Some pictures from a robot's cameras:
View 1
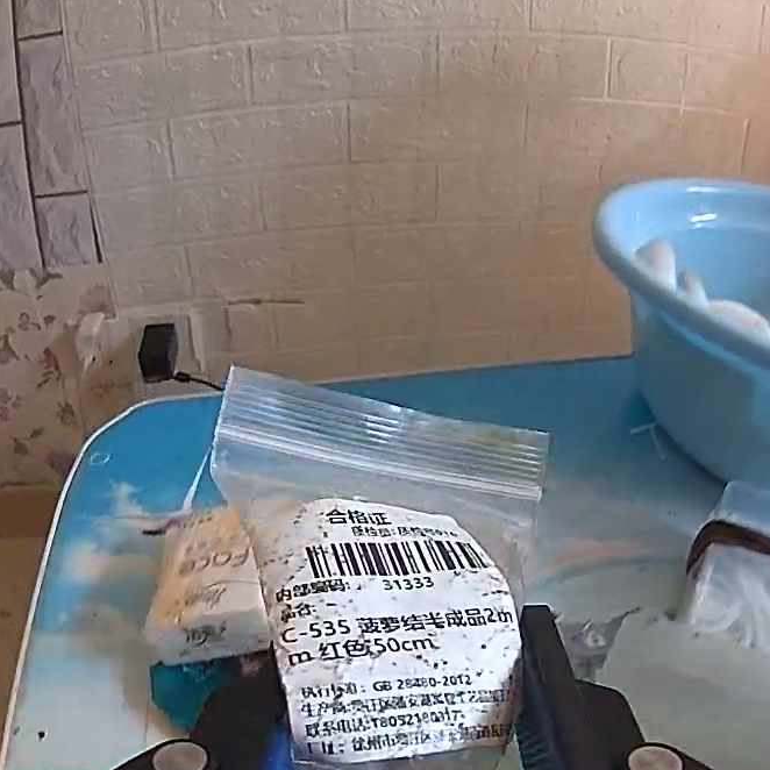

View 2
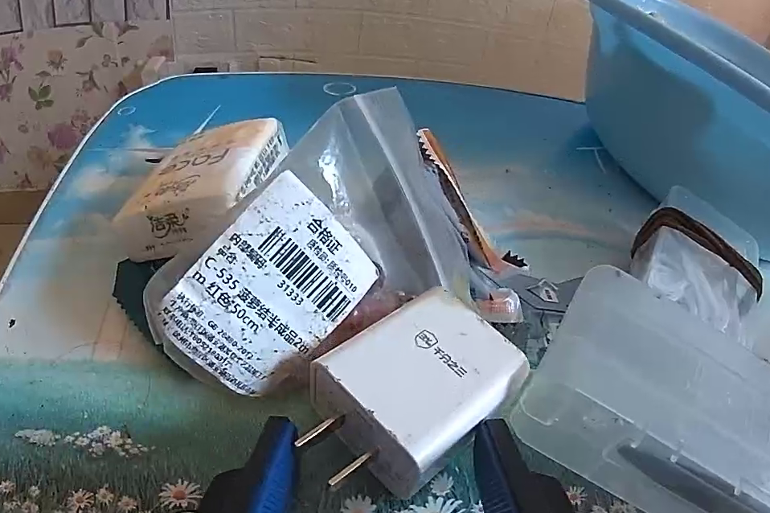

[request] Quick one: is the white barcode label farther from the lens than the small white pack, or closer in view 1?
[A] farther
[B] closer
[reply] [B]
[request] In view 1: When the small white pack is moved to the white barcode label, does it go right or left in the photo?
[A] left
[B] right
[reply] [B]
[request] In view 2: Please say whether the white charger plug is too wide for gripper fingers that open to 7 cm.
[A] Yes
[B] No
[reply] [B]
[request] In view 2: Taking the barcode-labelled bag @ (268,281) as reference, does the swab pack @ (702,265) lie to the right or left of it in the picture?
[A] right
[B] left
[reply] [A]
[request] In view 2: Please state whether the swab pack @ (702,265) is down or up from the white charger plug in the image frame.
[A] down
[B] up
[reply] [B]
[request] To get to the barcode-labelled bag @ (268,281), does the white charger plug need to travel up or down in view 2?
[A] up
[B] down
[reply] [A]
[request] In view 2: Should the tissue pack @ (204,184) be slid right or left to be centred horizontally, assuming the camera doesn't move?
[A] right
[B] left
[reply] [A]
